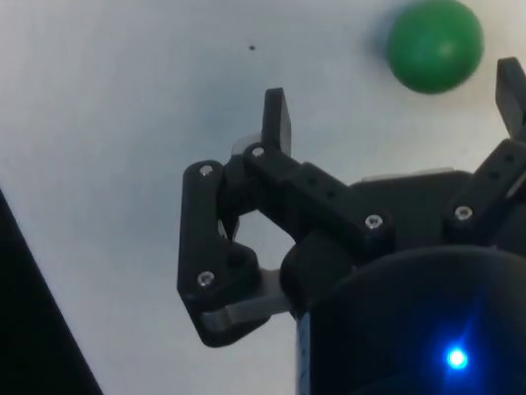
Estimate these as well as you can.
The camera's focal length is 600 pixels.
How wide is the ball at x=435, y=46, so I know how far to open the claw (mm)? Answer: about 41 mm
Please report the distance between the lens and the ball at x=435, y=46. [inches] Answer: about 9.7 in
